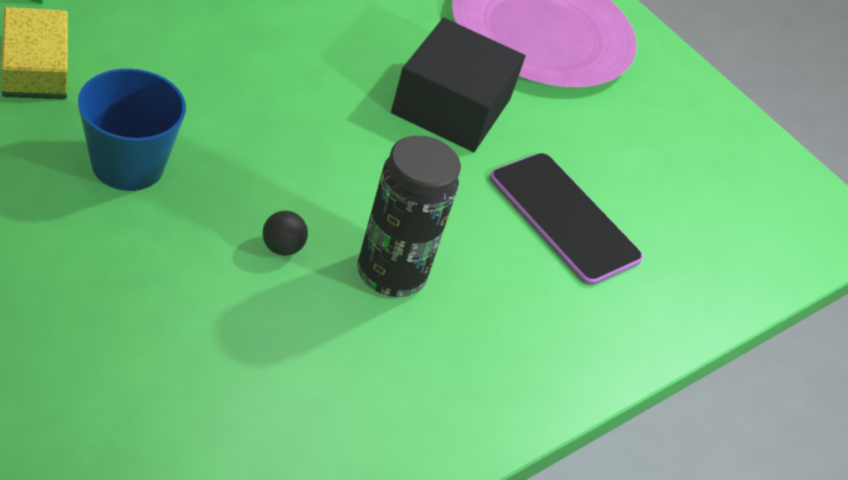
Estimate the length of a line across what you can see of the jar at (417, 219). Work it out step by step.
Actual span ≈ 6.2 cm
Edge pixels: (373, 204), (444, 228)
Span in the image = sqrt((444 - 373)^2 + (228 - 204)^2) = 75 px
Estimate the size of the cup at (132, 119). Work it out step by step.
Actual span ≈ 10.8 cm
Edge pixels: (132, 69), (132, 190)
Span in the image = 190 - 69 = 121 px
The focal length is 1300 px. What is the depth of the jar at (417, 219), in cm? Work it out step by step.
Distance = focal length * actual span / span in the image = 1300 * 6.2 / 75 = 107.5 cm
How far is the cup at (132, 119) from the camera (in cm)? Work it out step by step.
Distance = focal length * actual span / span in the image = 1300 * 10.8 / 121 = 116.0 cm
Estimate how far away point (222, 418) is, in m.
1.02
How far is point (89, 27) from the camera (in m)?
1.29
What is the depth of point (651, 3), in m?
2.65
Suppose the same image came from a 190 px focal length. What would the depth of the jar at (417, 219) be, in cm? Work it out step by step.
Distance = focal length * actual span / span in the image = 190 * 6.2 / 75 = 15.7 cm
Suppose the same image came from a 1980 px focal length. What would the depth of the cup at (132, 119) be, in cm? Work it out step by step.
Distance = focal length * actual span / span in the image = 1980 * 10.8 / 121 = 176.7 cm
